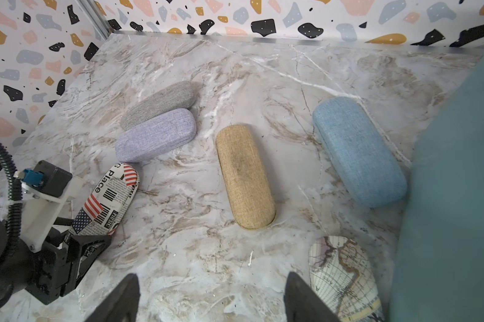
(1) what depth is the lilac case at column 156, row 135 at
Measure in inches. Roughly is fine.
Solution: 15 inches
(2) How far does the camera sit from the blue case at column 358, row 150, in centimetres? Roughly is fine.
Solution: 26 centimetres
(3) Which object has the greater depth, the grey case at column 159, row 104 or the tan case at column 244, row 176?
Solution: The grey case
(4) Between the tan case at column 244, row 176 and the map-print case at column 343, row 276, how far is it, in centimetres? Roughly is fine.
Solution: 15 centimetres
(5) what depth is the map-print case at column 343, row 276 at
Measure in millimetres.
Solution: 211 millimetres
